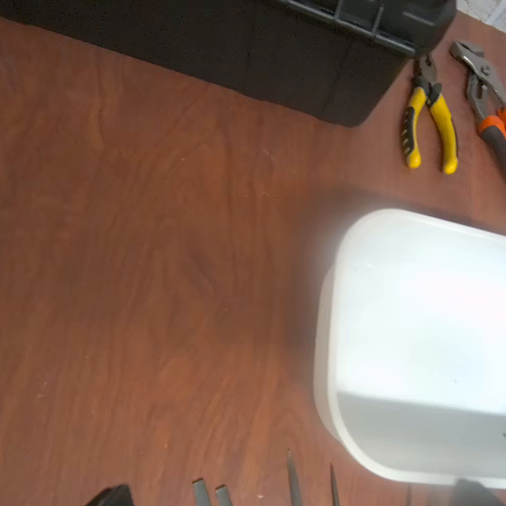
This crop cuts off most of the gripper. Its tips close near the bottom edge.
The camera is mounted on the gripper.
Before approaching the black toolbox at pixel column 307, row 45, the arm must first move 1cm right and 13cm up.
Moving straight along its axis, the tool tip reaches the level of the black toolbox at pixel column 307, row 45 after 23cm.
